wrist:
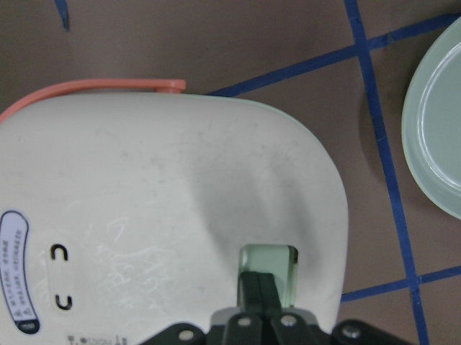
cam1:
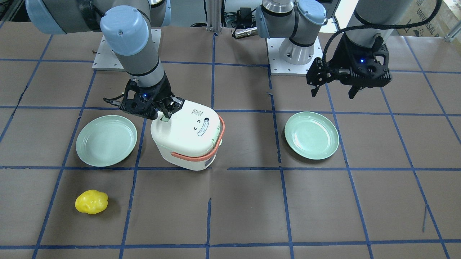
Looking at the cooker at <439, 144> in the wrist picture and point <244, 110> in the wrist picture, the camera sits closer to point <244, 110> in the wrist picture.
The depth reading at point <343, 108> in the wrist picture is 308 mm.
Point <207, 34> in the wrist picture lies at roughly 300 mm from the camera.
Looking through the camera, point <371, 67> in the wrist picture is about 298 mm away.
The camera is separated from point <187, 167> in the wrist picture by 159 mm.
